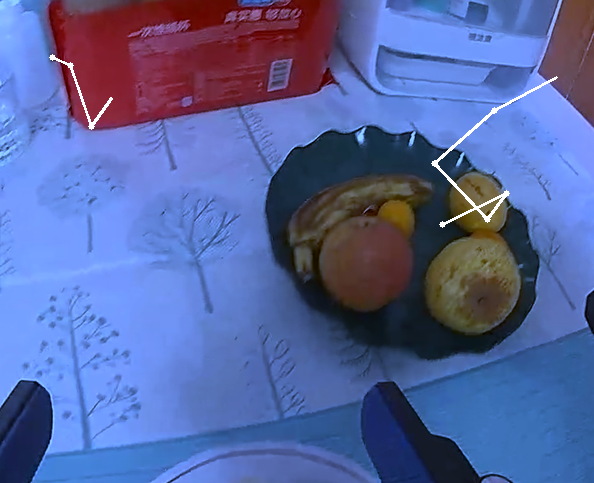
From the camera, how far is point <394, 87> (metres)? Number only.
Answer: 0.537
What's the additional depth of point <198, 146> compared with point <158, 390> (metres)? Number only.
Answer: 0.155
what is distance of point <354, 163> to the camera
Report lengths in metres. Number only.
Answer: 0.433
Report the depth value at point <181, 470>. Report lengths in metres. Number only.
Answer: 0.259
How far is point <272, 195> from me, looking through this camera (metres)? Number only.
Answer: 0.377
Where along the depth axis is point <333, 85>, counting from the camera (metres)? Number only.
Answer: 0.544
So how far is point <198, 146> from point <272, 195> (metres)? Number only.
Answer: 0.114
